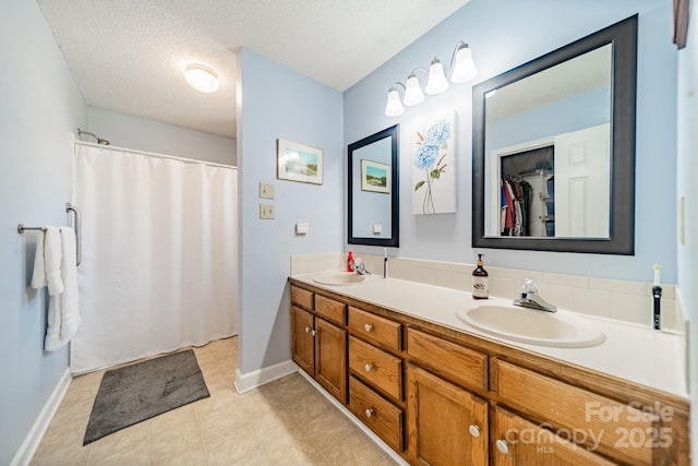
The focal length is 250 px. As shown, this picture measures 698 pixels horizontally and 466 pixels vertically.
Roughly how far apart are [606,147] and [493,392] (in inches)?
40.8

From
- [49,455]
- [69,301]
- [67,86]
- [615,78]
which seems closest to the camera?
[615,78]

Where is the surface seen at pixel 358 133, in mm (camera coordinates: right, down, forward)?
(79, -848, 2137)

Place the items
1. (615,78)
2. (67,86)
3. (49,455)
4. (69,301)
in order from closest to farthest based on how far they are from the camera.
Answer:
(615,78) → (49,455) → (69,301) → (67,86)

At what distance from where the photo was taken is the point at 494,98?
4.32 feet

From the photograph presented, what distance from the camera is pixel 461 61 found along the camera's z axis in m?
1.31

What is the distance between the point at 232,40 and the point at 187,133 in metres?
1.80

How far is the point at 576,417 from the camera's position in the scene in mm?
660

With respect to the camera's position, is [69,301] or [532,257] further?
[69,301]

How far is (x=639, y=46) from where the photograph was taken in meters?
0.93

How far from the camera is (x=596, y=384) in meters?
0.63

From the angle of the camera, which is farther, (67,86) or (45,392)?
(67,86)

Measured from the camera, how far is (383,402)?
1207mm

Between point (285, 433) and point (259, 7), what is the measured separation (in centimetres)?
242

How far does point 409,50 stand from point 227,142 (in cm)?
262

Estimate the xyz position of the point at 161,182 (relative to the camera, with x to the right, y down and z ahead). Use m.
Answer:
(-1.80, -0.48, 2.41)

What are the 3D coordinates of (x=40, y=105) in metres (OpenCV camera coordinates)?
(-1.75, -0.73, 1.42)

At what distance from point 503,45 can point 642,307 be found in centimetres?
132

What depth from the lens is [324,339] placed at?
5.25ft

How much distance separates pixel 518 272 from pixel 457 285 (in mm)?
322

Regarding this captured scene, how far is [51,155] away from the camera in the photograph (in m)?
1.58

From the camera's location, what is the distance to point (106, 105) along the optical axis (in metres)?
2.51

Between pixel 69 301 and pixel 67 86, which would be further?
pixel 67 86
